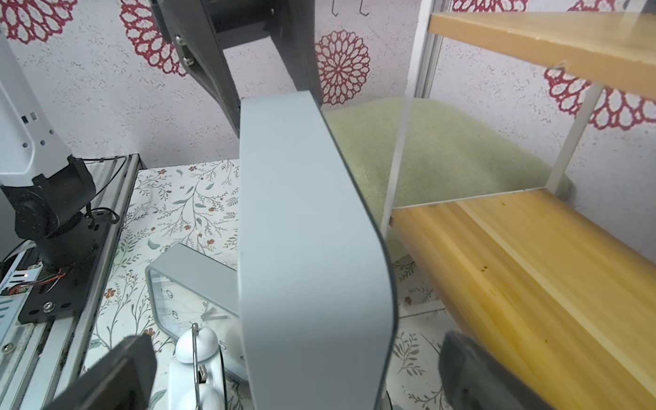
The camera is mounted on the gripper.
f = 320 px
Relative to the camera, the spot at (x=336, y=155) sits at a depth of 12 cm.
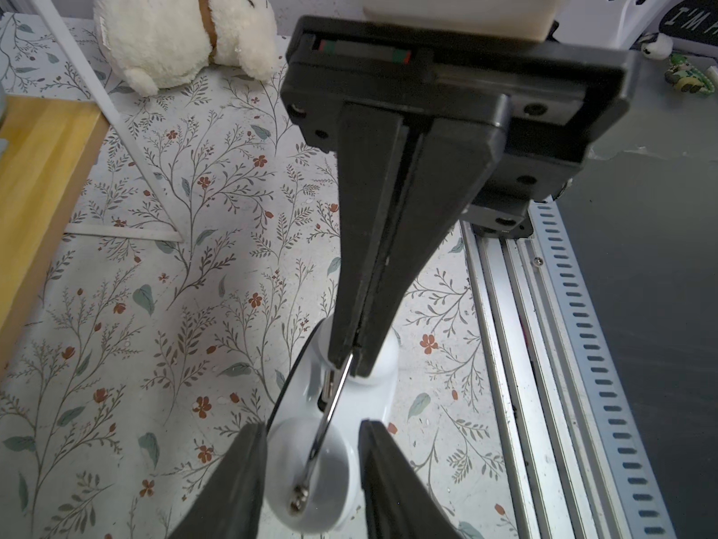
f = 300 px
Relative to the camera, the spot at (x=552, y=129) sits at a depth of 9 cm.
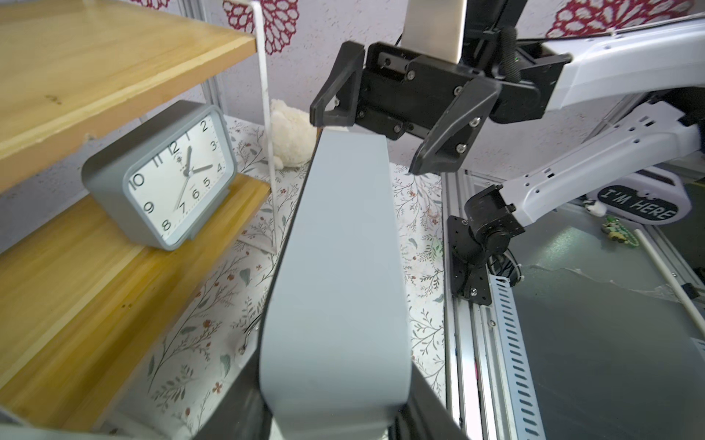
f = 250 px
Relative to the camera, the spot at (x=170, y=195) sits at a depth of 25 cm.
